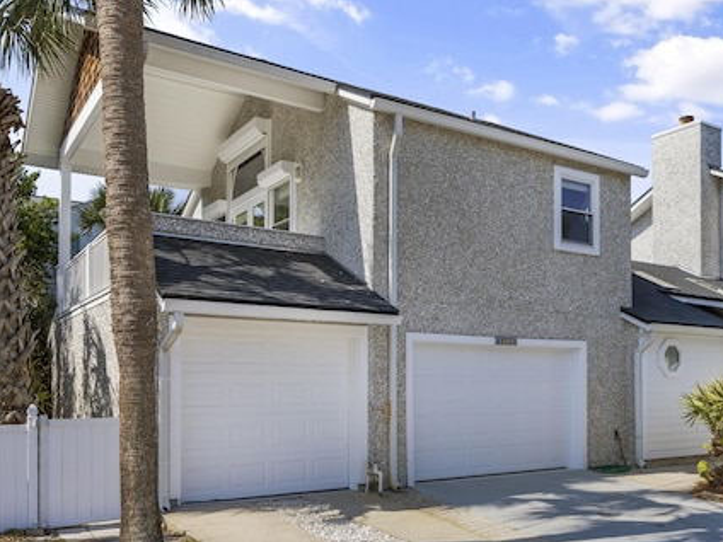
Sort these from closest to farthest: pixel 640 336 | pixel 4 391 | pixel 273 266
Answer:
pixel 4 391
pixel 273 266
pixel 640 336

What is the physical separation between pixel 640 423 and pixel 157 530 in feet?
31.9

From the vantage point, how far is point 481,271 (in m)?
12.1

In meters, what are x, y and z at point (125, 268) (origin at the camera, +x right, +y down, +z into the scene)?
(-2.06, -0.02, 6.66)

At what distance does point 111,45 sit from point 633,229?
18.5 metres

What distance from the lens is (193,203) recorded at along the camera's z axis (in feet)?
62.4

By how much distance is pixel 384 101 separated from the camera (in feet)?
36.2

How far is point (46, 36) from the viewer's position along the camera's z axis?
34.0 ft

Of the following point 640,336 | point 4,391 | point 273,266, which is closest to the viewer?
point 4,391

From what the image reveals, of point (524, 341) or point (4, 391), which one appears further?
point (524, 341)

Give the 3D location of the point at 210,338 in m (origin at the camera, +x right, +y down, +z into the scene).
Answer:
(-2.01, 0.91, 10.10)

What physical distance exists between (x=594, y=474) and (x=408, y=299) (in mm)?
4611

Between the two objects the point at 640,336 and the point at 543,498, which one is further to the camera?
the point at 640,336

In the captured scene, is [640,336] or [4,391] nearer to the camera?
[4,391]

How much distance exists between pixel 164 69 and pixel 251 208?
16.1 ft

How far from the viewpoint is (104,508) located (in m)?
8.88

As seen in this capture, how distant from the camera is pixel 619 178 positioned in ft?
46.4

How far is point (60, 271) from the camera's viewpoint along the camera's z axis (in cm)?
1495

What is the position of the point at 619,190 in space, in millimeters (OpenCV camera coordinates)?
(5054, -1586, 14135)

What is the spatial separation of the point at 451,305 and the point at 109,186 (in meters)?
6.29

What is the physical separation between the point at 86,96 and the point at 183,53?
3.03 meters

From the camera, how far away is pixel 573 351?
43.6 ft

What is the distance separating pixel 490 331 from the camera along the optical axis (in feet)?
39.8
